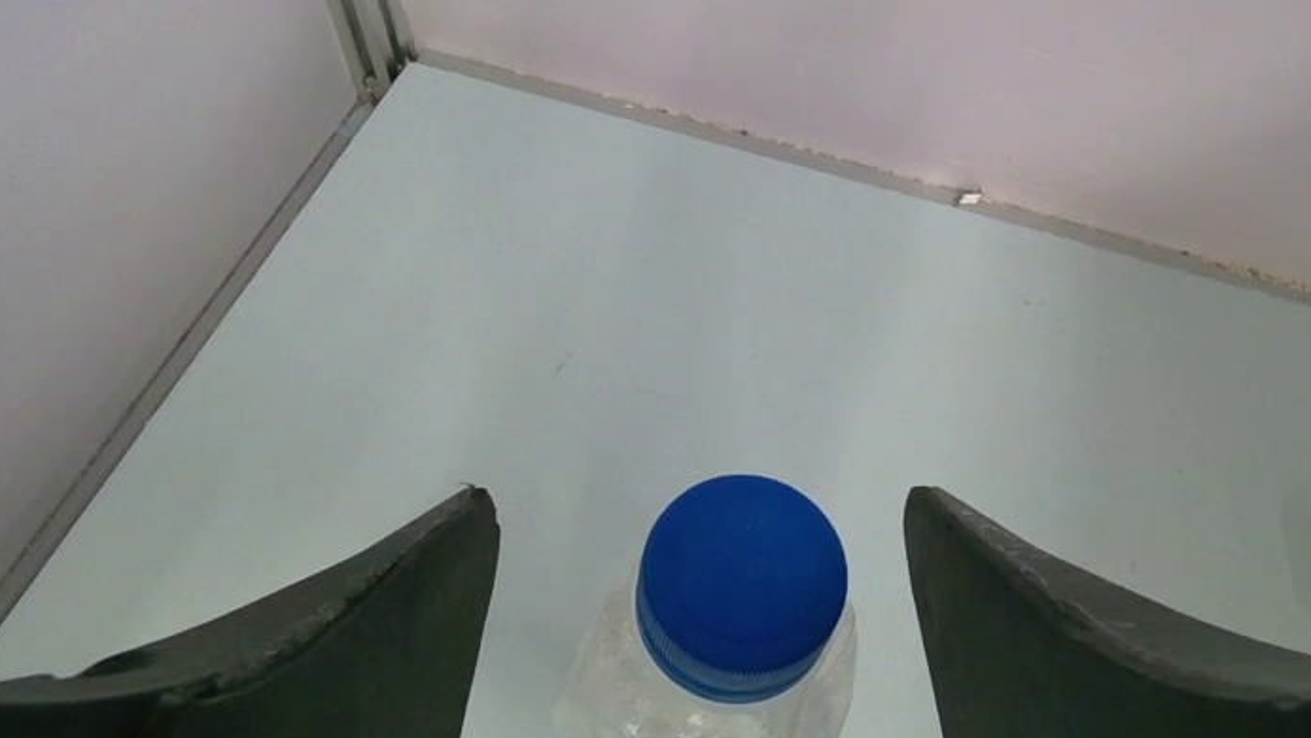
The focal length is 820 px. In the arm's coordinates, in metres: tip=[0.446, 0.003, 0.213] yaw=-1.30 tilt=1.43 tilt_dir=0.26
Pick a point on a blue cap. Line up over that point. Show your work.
Blue cap: at (742, 570)
Spot straight below the gripper: (658, 718)
Offset right in the image ~ 0.005 m
Offset up in the image ~ -0.023 m (measured in the arm's xy plane; from this camera angle, the point appears above the landing spot)
Image right, in the arm's axes = (cos(yaw), sin(yaw)) = (cos(-1.30), sin(-1.30)) = (0.267, -0.964)
Image up, in the arm's axes = (-sin(yaw), cos(yaw)) = (0.964, 0.267)
Move = offset right * image right + offset up * image up = 0.005 * (0.267, -0.964) + (-0.023) * (0.964, 0.267) = (-0.021, -0.011) m
Goal = tip + move = (0.446, 0.003) + (-0.021, -0.011) = (0.425, -0.008) m
Length of the move = sqrt((-0.021)**2 + (-0.011)**2) = 0.024 m
Lined up to begin with (within 0.02 m)? 0.024 >= 0.02, so no
